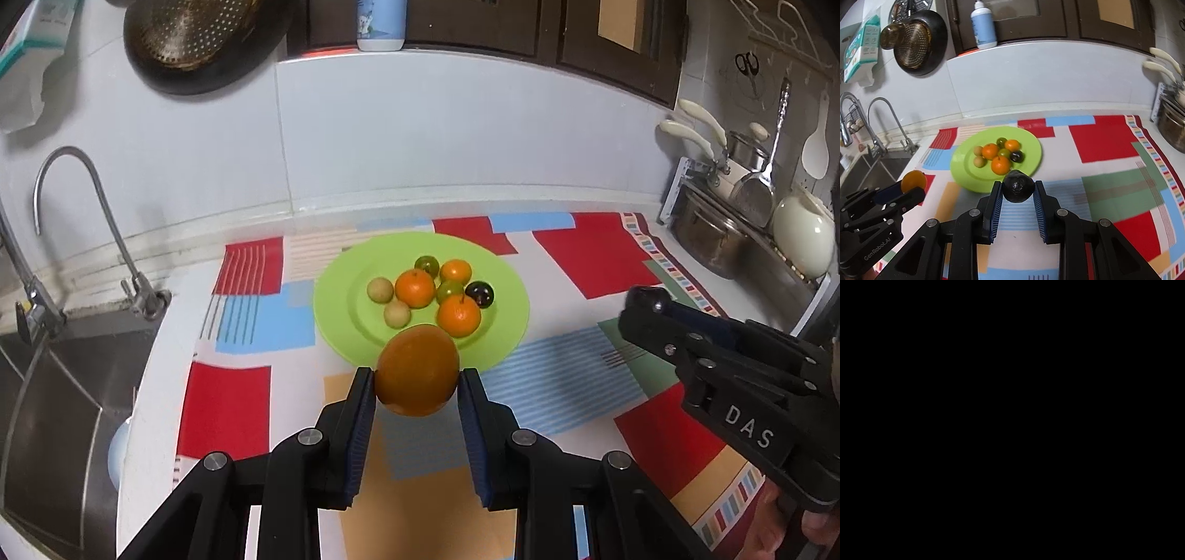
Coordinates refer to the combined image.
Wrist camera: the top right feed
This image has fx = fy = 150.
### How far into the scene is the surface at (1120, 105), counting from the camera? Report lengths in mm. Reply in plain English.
The surface at (1120, 105) appears at a camera distance of 380 mm.

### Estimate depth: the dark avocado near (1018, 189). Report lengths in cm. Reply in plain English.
Measured from the camera, the dark avocado near (1018, 189) is 10.6 cm away.

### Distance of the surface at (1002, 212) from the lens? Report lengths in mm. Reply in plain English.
The depth of the surface at (1002, 212) is 231 mm.

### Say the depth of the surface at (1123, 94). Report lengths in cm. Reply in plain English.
Seen from the camera, the surface at (1123, 94) lies at a depth of 36.0 cm.

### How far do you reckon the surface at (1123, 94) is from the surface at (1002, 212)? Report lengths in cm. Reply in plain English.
The straight-line distance between the surface at (1123, 94) and the surface at (1002, 212) is 49.4 cm.

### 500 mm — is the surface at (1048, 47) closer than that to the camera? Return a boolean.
true

